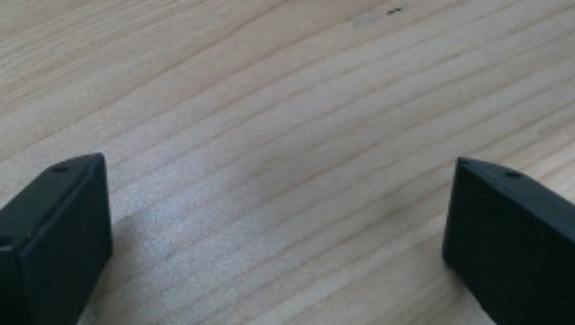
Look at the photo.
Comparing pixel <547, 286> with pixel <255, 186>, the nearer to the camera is pixel <547, 286>.
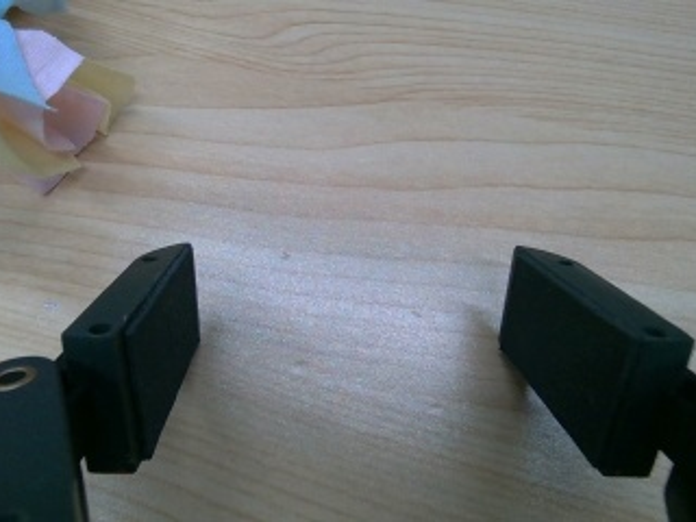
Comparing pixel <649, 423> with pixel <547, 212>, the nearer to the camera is pixel <649, 423>.
